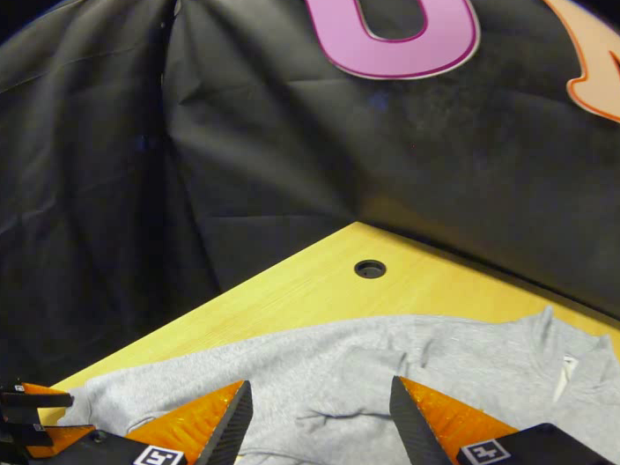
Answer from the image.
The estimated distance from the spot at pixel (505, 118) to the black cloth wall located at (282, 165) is 0.451 meters.
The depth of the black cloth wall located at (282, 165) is 0.605 meters.
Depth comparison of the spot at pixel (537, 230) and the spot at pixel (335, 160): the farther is the spot at pixel (335, 160).
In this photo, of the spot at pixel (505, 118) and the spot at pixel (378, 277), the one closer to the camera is the spot at pixel (505, 118).
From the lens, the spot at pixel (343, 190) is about 0.554 meters away.
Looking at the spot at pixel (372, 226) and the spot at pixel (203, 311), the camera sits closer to the spot at pixel (203, 311).
